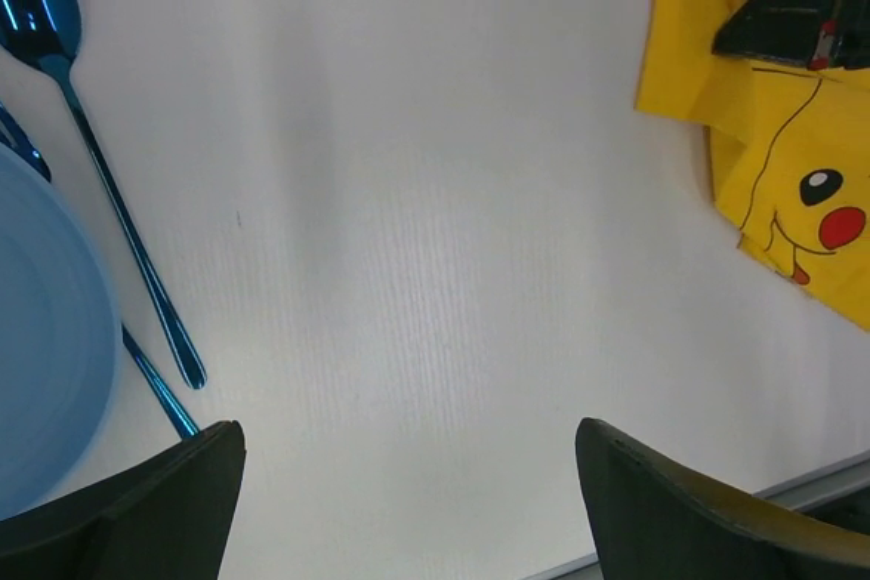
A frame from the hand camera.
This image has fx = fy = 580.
<question>Someone sees this photo directly on a screen. Which half, left or right, should they look at to find the part of the plate near (19, 307)?</question>
<answer>left</answer>
<question>Using clock directions with 12 straight ahead, is the blue fork near (3, 126) nearer 9 o'clock or 3 o'clock for someone in front of the camera facing it?</question>
<answer>3 o'clock</answer>
<question>To push the blue utensil near (39, 30) away from the gripper, which side of it should your hand go on, right or left, as seen from the camera?</question>
<answer>right</answer>
<question>Would turning the camera left reduce the error in centring the blue utensil near (39, 30)?</question>
<answer>yes</answer>
<question>Scanning the photo bottom row first and moving up, which gets encountered later, the blue utensil near (39, 30) or the blue fork near (3, 126)?</question>
<answer>the blue utensil</answer>
